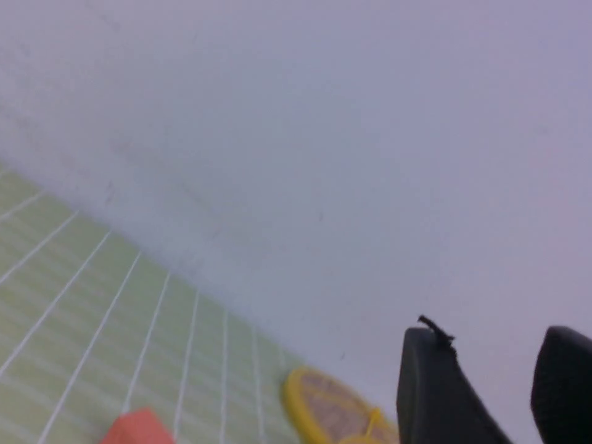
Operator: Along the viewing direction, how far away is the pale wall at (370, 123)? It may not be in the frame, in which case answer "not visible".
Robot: 73.7 cm
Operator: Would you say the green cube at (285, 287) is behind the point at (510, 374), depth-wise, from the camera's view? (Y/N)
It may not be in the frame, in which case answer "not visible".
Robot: not visible
